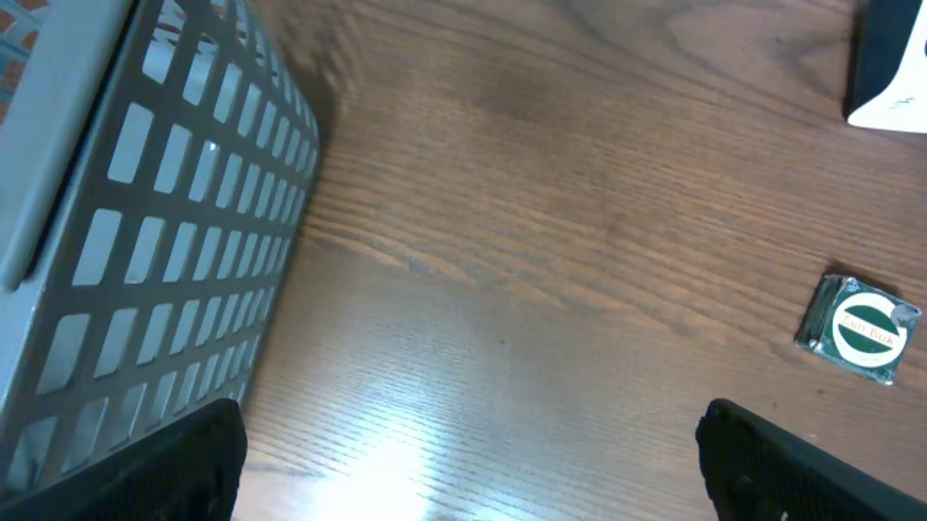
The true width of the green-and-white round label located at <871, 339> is 4.7 centimeters.
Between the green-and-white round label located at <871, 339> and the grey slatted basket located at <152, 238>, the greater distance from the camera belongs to the green-and-white round label.
